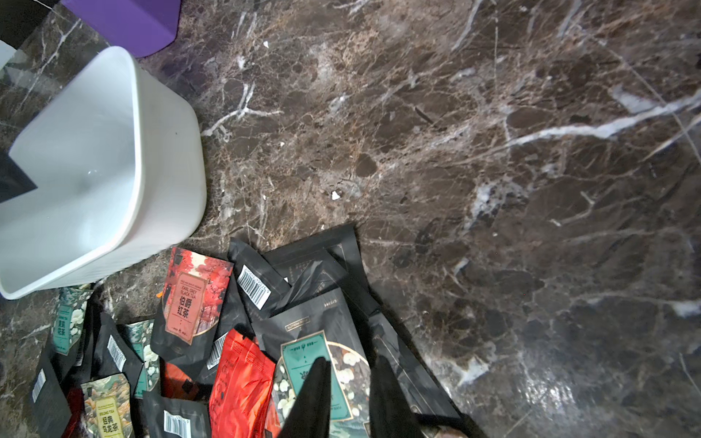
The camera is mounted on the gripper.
Q: Would you say the spot at (203, 114) lies more than 10 cm from where the camera is?
(1) Yes (2) No
A: (1)
Q: What's the camera depth reading for the spot at (507, 283)?
(1) 132.8 cm (2) 29.1 cm (3) 62.2 cm (4) 13.6 cm
A: (4)
Q: What's the 3D distance the spot at (577, 233) to the spot at (544, 93)?
(1) 12.7 cm (2) 7.5 cm (3) 21.5 cm
A: (2)
Q: is the spot at (320, 334) further away than 30 cm from cam
(1) Yes (2) No
A: (2)
Q: how far is the spot at (502, 264) from the spot at (320, 334) in real life
(1) 6.4 cm (2) 11.6 cm
A: (2)
Q: Roughly how far is the spot at (405, 276) from the spot at (507, 283) in the actual scene?
(1) 5.6 cm (2) 12.2 cm
A: (1)
Q: What's the camera depth reading for the spot at (502, 264)?
(1) 6.5 cm (2) 29.6 cm (3) 63.2 cm (4) 13.8 cm
A: (4)
